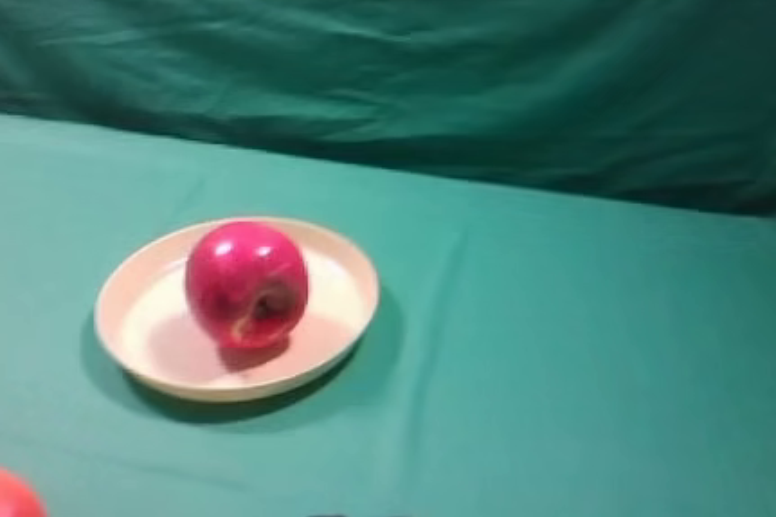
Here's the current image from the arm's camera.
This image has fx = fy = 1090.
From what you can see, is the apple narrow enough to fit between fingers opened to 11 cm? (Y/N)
Y.

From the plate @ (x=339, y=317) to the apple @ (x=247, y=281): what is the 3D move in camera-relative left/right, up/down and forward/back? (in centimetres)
4.8 cm to the left, then 1.3 cm up, then 9.4 cm back.

